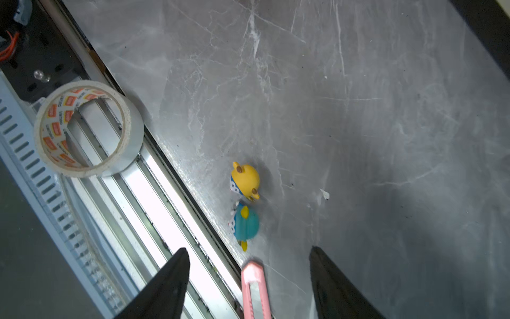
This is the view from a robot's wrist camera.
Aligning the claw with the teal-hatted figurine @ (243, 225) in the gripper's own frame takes 0.3 in to the left and 1.3 in down.
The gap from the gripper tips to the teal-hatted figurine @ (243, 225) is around 2.5 in.
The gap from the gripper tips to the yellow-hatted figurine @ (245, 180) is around 2.9 in.
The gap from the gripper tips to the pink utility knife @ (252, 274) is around 4.5 in.
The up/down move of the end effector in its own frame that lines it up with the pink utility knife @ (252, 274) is 4.0 in down.
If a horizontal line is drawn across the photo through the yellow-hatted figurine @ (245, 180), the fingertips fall below it.
